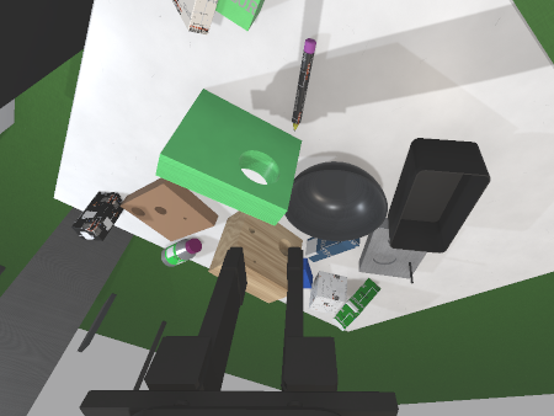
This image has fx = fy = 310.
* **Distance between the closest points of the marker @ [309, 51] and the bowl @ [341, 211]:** 2in
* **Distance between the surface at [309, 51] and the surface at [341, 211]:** 10in
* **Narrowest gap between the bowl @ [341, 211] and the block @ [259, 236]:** 3in
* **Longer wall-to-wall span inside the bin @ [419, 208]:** 6in
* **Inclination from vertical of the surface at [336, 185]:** 90°
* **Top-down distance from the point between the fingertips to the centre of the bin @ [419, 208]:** 10in
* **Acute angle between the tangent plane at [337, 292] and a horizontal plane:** 90°
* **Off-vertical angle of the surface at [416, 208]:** 90°
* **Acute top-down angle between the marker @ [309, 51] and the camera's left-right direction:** 84°
